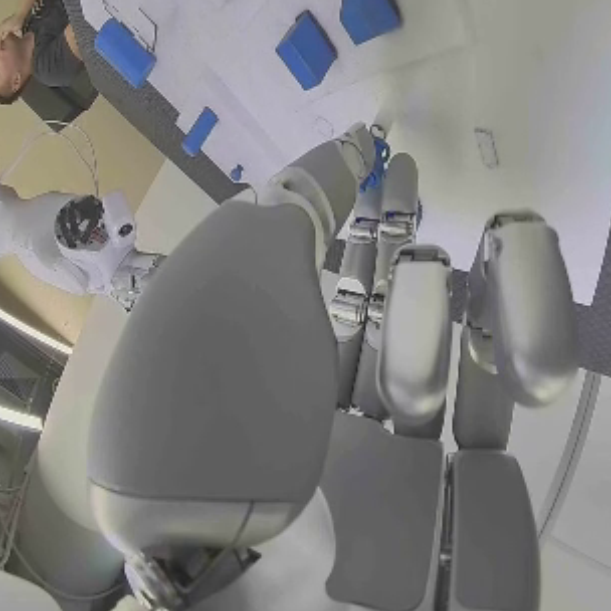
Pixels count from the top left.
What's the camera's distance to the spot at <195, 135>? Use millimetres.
204 mm

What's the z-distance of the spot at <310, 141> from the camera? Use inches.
7.0 in

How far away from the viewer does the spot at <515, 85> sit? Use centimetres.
7.2 cm

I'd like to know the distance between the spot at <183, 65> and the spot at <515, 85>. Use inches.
9.6 in

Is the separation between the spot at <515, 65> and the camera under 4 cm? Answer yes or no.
No

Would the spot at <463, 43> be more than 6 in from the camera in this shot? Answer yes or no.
No

